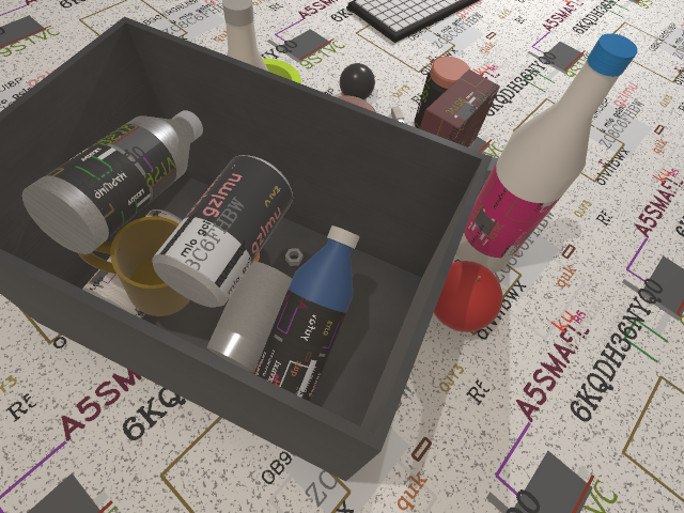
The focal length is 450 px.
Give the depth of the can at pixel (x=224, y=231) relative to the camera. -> 13.7 inches.
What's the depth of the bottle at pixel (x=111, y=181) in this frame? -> 14.3 inches.
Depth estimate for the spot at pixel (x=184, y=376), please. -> 14.0 inches.
